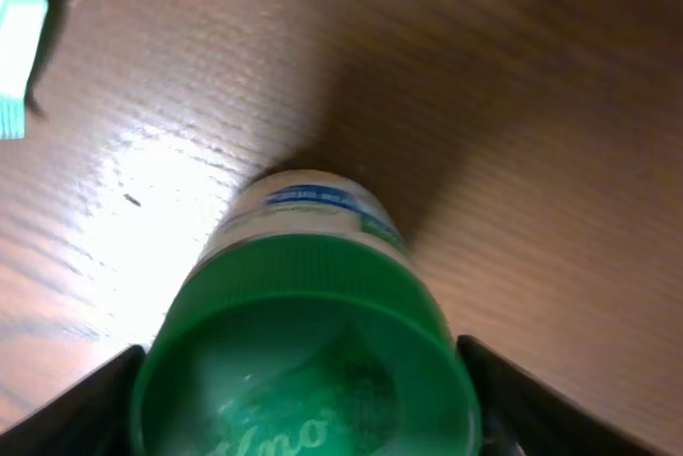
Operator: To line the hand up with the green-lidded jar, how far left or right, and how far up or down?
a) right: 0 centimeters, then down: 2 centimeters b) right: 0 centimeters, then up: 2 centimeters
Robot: b
